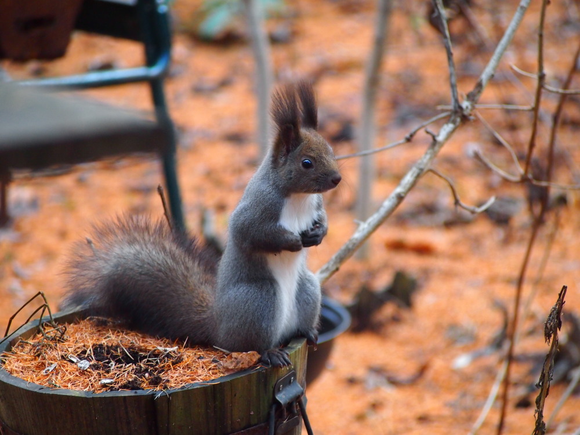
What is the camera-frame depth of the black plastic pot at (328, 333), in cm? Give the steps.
Edge pixels: (332, 299), (309, 387)
Physical span across the line of sight ~ 8.1 cm
Apparent span = sqrt((332 - 309)**2 + (387 - 299)**2) = 91 px
Focal length ~ 6260 px
Distance from the camera = focal length * physical span / apparent span = 6260 * 8.1 / 91 = 557.2 cm
